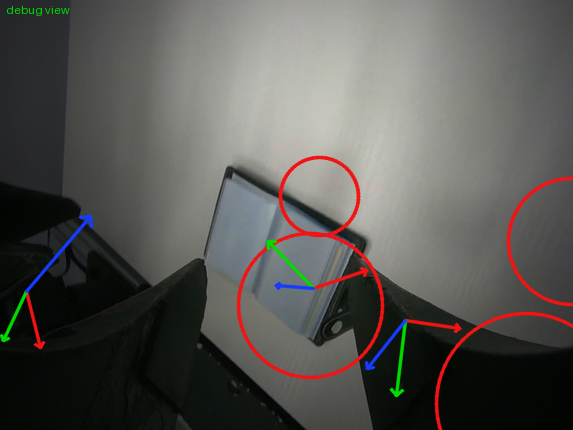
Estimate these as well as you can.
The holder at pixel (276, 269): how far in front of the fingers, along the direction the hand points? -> 8.6cm
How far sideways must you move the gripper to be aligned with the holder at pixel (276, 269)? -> 0.5cm to the left
